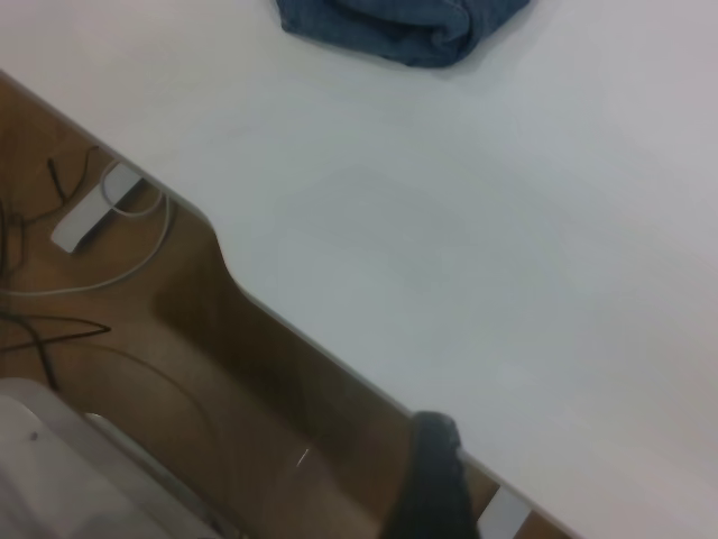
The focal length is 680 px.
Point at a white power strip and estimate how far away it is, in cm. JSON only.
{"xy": [97, 213], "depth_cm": 168.1}
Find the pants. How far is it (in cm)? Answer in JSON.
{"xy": [403, 28], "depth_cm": 47.1}
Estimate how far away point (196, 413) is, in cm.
150.5
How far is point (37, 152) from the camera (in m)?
1.770
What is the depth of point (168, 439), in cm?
148.9
